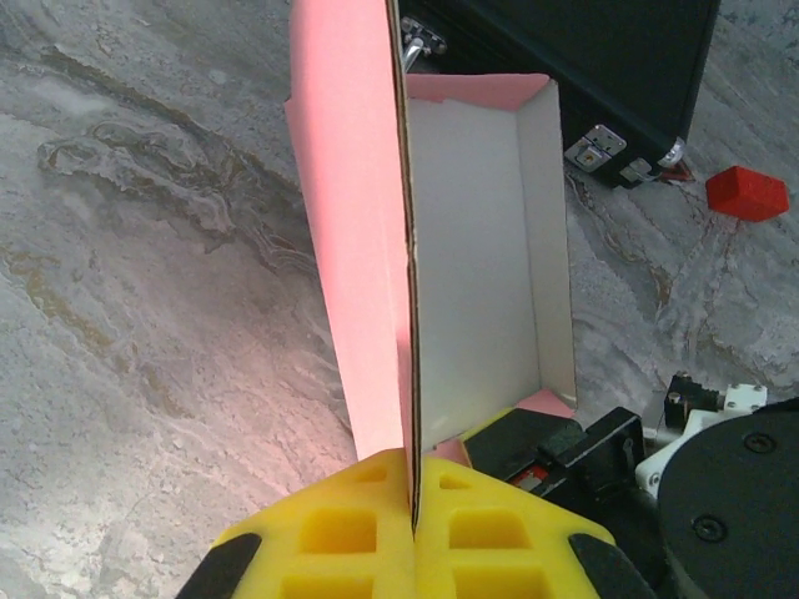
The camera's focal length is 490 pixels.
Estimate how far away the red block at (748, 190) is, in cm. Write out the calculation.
Real span ≈ 4.2 cm
Edge pixels: (740, 218), (754, 170)
Span in the image = √((754 - 740)² + (218 - 170)²) = 50 px
Depth = focal length × real span / span in the image = 490 × 4.2 / 50 = 41.2 cm
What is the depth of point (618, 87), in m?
0.332
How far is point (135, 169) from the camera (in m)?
0.271
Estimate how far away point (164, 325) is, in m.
0.255
